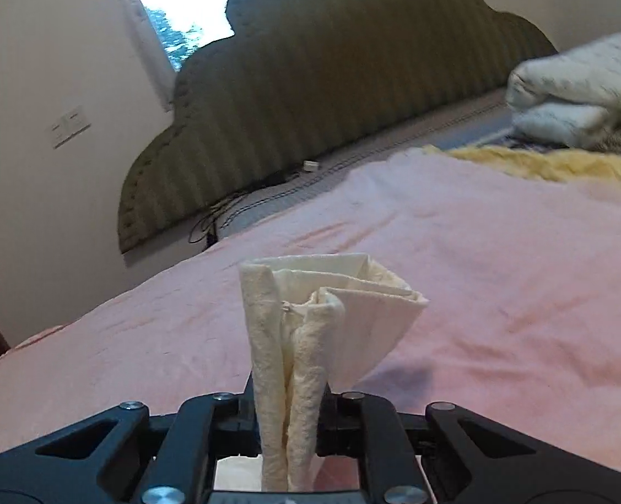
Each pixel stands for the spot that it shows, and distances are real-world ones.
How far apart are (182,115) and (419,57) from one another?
0.945 meters

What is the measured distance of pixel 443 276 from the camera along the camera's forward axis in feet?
1.163

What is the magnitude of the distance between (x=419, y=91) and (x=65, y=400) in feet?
5.116

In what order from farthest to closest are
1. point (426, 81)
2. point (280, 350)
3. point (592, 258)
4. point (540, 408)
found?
point (426, 81)
point (592, 258)
point (540, 408)
point (280, 350)

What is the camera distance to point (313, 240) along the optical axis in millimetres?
559

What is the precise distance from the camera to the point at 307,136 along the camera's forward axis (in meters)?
1.468

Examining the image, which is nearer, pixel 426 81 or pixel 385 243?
pixel 385 243

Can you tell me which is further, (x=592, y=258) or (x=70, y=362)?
(x=70, y=362)

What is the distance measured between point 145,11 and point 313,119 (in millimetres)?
794

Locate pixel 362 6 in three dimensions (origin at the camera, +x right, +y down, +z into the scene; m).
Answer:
(0.213, -0.955, 1.391)

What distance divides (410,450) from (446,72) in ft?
5.715

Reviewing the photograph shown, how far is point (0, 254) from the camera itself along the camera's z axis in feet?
4.388

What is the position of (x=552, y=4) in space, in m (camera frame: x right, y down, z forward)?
(1.191, -1.227, 1.491)

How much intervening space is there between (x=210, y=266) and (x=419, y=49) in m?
1.316

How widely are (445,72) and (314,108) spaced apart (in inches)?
23.21

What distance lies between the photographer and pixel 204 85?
1.353 m

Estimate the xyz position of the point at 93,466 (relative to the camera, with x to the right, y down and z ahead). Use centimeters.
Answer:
(-3.6, 3.6, 5.6)

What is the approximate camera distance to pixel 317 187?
1.089 meters

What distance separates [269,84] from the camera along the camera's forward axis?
139.3 centimetres

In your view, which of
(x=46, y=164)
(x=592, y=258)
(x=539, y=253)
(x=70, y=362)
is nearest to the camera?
(x=592, y=258)

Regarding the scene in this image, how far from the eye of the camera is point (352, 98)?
147.2cm

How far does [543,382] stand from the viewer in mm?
202

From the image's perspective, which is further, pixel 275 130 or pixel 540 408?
pixel 275 130
